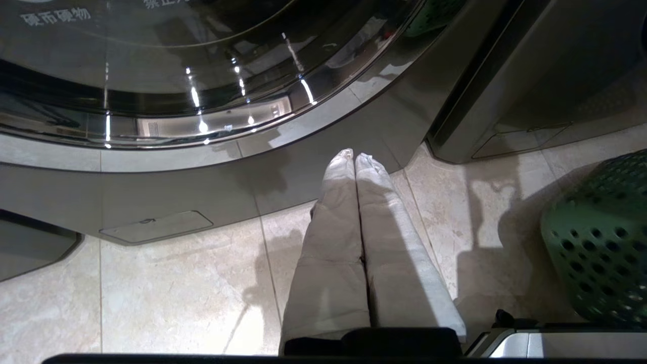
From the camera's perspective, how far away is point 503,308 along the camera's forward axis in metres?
0.64

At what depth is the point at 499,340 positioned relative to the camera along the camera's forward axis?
41.8cm

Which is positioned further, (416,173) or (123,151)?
(416,173)

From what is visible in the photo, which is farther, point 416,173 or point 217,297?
point 416,173

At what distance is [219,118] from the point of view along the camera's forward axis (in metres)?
0.35

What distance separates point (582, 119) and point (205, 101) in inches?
26.70

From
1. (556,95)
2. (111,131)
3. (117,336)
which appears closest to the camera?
(111,131)

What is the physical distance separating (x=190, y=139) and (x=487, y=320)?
62.2 centimetres

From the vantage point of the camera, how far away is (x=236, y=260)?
2.204 ft

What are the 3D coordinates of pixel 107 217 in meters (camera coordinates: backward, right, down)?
(-0.495, -0.328, 0.048)

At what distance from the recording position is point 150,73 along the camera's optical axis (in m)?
0.28

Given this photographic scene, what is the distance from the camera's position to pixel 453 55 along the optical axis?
15.02 inches

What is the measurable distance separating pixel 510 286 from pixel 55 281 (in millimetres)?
914

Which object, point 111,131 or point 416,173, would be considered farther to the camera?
point 416,173

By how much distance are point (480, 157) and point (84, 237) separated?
34.10 inches

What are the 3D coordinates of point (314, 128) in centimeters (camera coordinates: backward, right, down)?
(-40.7, -1.2, -7.1)

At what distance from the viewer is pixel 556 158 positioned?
75.7cm

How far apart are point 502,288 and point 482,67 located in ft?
1.43

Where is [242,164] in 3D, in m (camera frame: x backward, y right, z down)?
(-0.450, -0.112, -0.029)

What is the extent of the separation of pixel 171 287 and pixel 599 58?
802 millimetres

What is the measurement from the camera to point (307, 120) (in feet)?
1.26

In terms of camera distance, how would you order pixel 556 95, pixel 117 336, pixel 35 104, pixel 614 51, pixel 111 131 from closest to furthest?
pixel 35 104 → pixel 111 131 → pixel 614 51 → pixel 556 95 → pixel 117 336

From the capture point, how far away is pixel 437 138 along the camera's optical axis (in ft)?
2.29
